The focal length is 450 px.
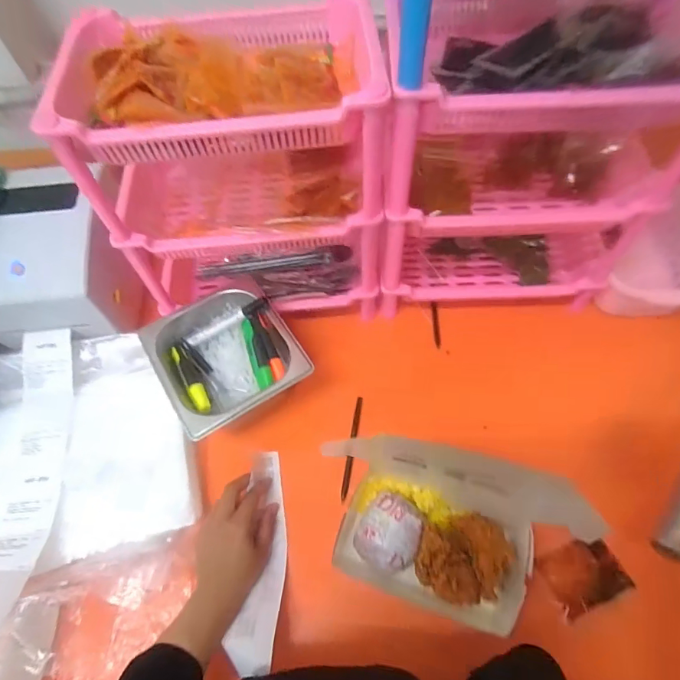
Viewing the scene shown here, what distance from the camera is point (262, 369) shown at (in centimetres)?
55.6

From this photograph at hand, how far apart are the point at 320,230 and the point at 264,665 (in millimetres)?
448

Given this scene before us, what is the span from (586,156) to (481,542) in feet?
1.514

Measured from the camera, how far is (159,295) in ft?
1.926

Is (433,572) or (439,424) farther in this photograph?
(439,424)

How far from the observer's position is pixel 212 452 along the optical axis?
0.578 m

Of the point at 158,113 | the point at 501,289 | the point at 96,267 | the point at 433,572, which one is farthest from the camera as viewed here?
the point at 501,289

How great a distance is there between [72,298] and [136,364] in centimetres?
16.9

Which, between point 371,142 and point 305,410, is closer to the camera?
point 371,142

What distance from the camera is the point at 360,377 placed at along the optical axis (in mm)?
623

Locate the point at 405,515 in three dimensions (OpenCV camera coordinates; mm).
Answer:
(71, 191, 478)

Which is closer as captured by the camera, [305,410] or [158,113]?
[158,113]

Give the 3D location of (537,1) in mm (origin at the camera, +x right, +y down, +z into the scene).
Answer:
(228, -391, 544)

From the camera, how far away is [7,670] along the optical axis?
419 mm

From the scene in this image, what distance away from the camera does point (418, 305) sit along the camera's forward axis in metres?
0.676

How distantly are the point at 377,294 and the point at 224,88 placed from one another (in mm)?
300

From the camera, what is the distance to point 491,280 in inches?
26.74

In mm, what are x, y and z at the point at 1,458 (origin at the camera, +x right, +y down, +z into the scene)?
(-421, 148, 547)

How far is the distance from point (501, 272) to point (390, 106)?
0.362 m

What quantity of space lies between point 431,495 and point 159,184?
0.526 meters

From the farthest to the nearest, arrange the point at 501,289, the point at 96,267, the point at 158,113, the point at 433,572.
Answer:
the point at 501,289, the point at 96,267, the point at 433,572, the point at 158,113

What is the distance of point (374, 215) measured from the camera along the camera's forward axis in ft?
1.629

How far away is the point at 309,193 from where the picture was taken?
0.572 metres
